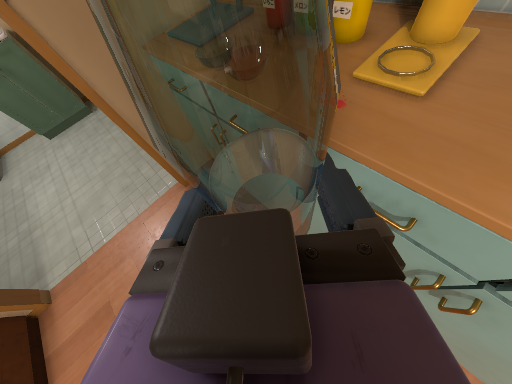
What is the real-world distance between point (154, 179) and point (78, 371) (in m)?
1.246

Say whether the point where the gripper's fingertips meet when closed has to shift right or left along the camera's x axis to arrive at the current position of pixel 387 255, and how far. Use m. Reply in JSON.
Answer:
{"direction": "right", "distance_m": 0.037}

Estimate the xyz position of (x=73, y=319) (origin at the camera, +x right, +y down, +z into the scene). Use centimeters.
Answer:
(-115.0, 80.3, 115.3)

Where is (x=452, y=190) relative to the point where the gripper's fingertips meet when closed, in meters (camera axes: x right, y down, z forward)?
(0.283, 0.013, 0.112)

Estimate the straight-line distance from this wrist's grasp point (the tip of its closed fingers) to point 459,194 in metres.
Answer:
0.309

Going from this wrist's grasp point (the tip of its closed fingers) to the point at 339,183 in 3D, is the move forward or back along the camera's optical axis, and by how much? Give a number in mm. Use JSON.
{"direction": "back", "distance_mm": 51}

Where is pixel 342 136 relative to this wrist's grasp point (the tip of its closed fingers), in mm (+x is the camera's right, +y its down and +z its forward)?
(161, -92, 196)

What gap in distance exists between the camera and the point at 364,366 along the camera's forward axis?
4.1cm

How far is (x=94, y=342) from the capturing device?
106.6cm

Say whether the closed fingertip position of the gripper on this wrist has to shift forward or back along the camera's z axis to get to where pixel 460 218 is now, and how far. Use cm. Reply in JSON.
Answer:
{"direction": "forward", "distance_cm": 12.3}

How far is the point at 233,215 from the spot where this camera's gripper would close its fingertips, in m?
0.103

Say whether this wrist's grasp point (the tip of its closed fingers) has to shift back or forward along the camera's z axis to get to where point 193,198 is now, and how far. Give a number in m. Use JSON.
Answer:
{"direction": "back", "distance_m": 0.034}

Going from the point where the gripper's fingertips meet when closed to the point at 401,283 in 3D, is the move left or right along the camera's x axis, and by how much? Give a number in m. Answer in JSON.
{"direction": "right", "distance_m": 0.036}

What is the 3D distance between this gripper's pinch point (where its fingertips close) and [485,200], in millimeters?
330

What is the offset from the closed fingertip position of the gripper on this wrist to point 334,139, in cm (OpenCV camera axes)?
(14.6, -8.6, 19.7)

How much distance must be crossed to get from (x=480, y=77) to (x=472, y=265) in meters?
0.359

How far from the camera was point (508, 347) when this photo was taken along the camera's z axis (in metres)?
0.415

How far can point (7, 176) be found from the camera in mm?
2048

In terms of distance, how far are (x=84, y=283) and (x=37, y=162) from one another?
1799mm

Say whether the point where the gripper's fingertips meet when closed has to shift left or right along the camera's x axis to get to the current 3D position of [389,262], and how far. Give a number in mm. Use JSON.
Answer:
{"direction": "right", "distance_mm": 36}
